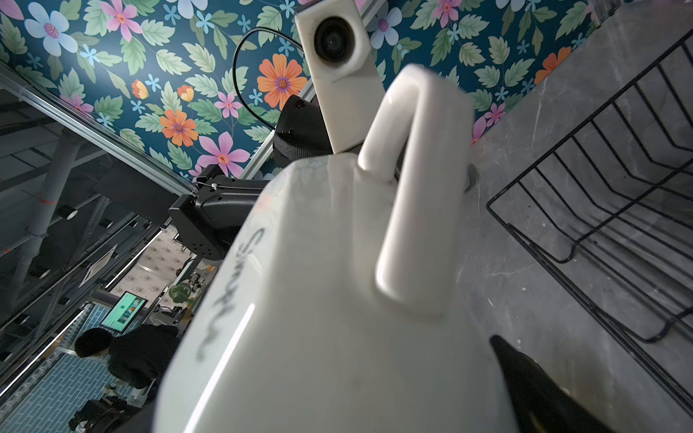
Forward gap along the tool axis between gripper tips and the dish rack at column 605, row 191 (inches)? 10.2
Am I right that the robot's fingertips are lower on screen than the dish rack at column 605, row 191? yes
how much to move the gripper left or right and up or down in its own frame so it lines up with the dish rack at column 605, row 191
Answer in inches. 13.9 to the right, 2.0 down
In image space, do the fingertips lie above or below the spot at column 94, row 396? above
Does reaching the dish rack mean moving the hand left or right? right
